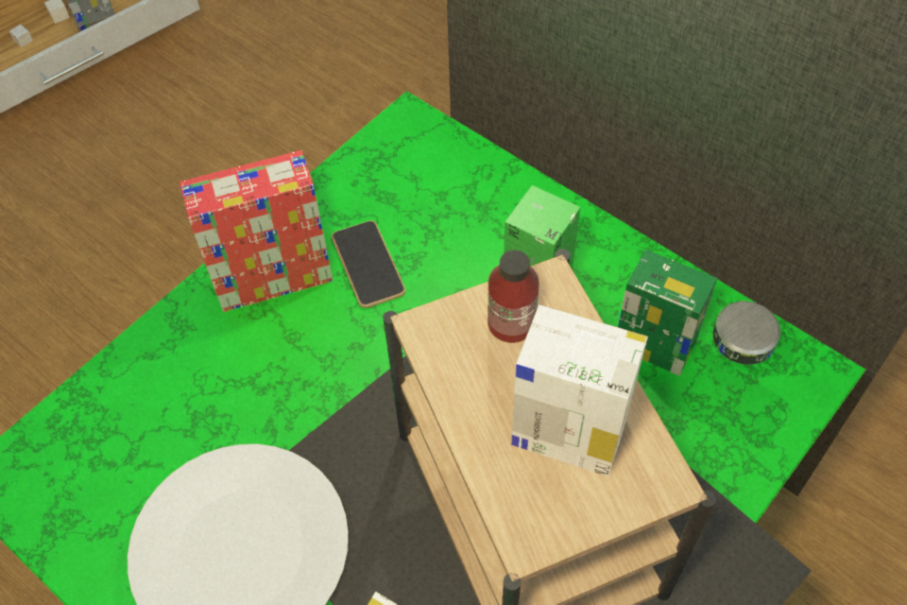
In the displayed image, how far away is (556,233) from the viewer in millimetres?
1261

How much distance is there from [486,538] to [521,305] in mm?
265

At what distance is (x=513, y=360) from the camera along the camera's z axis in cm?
108.8

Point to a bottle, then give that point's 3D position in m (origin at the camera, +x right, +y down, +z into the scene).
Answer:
(512,297), at (0.058, -0.005, 1.033)

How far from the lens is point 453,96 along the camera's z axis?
6.057ft

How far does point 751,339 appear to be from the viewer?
54.71 inches

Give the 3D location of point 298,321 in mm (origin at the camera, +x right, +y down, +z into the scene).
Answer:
(-217, 27, 1461)

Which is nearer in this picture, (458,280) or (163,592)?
(163,592)

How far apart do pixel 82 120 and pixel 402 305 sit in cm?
142.9

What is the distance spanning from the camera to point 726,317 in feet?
4.626

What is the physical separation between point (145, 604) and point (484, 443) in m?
0.483

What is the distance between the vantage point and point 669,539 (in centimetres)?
111.9

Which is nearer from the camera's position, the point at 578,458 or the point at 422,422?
the point at 578,458

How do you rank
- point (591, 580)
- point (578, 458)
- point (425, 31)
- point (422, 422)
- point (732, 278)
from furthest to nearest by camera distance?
point (425, 31)
point (732, 278)
point (422, 422)
point (591, 580)
point (578, 458)

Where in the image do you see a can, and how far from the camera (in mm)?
(745, 333), 1395 mm

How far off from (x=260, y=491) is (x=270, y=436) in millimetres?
80

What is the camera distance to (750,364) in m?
1.403

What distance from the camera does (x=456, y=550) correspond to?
1267mm

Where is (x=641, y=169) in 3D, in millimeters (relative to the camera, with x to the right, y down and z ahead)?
(294, -207, 1630)
